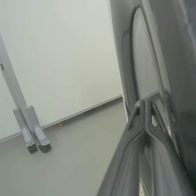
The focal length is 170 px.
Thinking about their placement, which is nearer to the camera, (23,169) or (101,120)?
(23,169)

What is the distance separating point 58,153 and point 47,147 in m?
0.068

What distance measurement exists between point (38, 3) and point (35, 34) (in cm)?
14.7

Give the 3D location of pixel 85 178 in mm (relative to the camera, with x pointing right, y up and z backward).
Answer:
(-55, -361, -758)

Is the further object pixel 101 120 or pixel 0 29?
pixel 101 120

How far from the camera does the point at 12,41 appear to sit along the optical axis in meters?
0.881

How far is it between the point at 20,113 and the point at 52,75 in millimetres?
252

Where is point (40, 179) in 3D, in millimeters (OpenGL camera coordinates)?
(-259, -372, -817)

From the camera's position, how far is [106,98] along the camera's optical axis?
1.096 m

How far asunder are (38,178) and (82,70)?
59.2 centimetres

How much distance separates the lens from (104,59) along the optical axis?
3.380ft

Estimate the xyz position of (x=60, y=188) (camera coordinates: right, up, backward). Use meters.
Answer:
(-0.159, -0.390, -0.746)

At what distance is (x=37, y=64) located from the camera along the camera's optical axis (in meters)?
0.932

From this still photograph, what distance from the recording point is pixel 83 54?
989 mm

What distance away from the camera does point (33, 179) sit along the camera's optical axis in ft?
2.685

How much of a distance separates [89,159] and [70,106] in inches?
13.21

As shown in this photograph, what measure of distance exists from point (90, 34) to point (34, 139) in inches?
25.46

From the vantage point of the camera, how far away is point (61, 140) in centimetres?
100.1

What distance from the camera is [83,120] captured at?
112.5 cm

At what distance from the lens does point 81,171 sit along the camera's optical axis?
2.619ft
